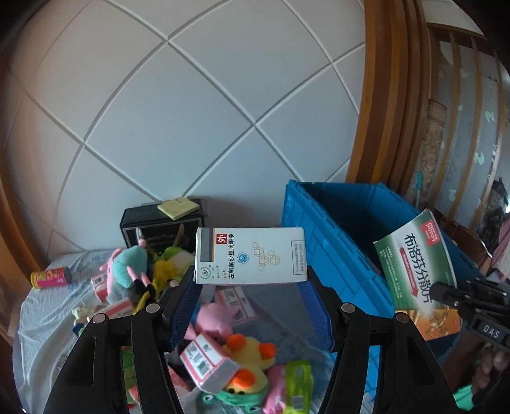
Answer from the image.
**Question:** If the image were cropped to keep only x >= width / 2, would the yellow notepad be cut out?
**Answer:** yes

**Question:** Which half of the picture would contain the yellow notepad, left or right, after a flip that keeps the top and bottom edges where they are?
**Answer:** right

